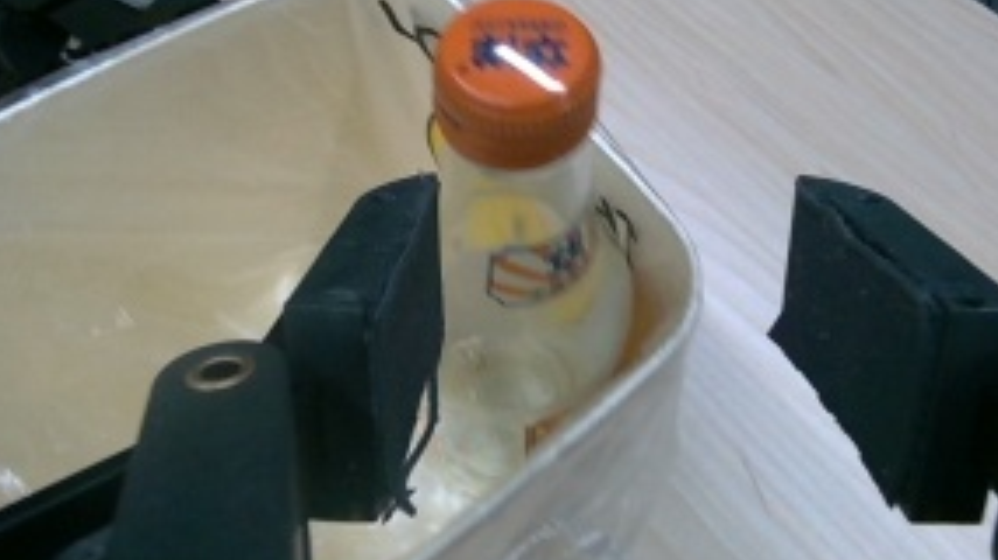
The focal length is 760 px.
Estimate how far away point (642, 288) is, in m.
0.197
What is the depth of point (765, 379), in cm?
31.3
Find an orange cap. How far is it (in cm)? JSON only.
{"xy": [516, 68], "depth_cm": 13.1}
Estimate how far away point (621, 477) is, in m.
0.201
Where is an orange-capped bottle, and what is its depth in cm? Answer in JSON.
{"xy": [537, 278], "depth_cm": 15.4}
